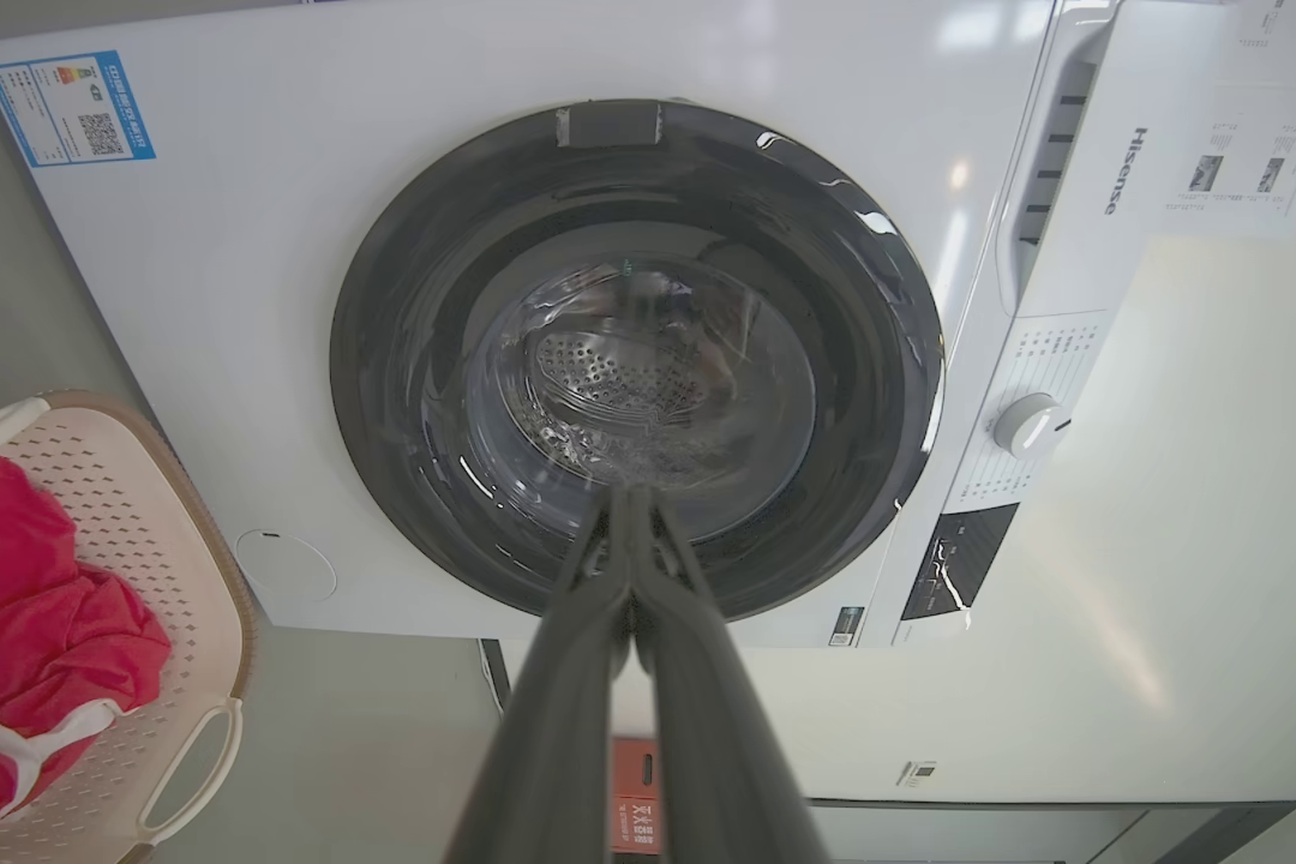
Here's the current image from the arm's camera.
What distance separates the blue sticker at (71,108) from the camera?
45.5 centimeters

What does the blue sticker at (71,108) measure across?
8.1 centimeters

